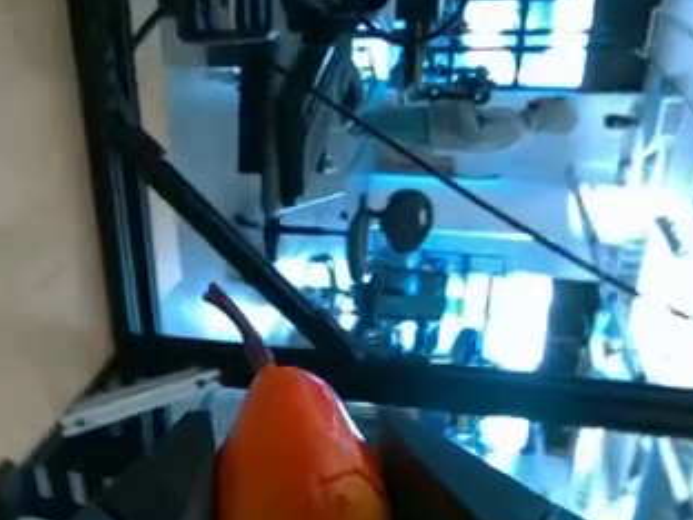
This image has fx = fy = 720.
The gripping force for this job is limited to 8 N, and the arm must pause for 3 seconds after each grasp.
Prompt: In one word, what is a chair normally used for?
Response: Sitting

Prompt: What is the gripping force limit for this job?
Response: 8 N

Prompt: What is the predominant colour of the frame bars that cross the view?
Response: The frame bars are black.

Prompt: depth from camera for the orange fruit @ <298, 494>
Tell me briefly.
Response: The orange fruit @ <298, 494> sits about 89mm away.

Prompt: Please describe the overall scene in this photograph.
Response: A shiny red-orange item with a curved stem is in the foreground, close to dark gripper parts. Behind it are black frame bars and a brightly lit indoor space with a bluish tint. The room appears turned on its side and contains furniture, equipment and windows.

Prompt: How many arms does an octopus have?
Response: An octopus has eight arms.

